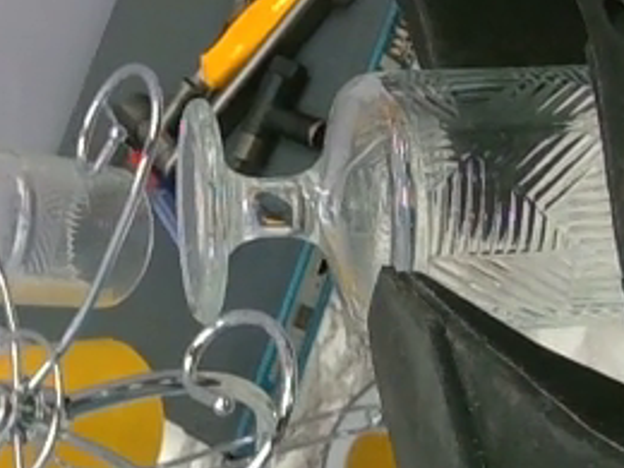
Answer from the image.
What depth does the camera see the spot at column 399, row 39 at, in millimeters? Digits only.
640
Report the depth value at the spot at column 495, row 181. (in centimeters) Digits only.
23.3
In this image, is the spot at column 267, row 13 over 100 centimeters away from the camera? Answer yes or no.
no
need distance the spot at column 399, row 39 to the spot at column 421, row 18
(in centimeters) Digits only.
37.4
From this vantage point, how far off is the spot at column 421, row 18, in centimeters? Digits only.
27.3
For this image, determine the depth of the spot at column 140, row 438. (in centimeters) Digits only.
47.2
